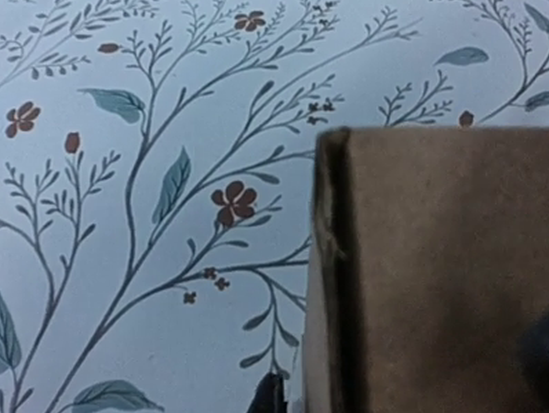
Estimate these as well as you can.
Prompt: Tell me whether the spot at pixel (298, 13) is closer to the camera than the spot at pixel (91, 191).
Response: no

Prompt: Tell me whether the spot at pixel (328, 46) is closer to the camera than the spot at pixel (2, 395).
Response: no

Prompt: Tell me whether the spot at pixel (144, 267) is closer to the camera than the spot at pixel (524, 50).
Response: yes

Prompt: Tell me the distance from the viewpoint to the spot at pixel (43, 339). (Unit: cm)
Response: around 13.0 cm

Prompt: I'm wondering how far the spot at pixel (524, 50) is from the spot at pixel (298, 13). (Unit: cm)
Response: around 10.6 cm

Prompt: what's the real distance the spot at pixel (328, 46) to the spot at pixel (2, 395)
(Unit: cm)
Response: around 17.5 cm

Prompt: Straight-line distance, the spot at pixel (43, 339) to the spot at pixel (91, 191)? (Unit: cm)
Response: around 5.2 cm

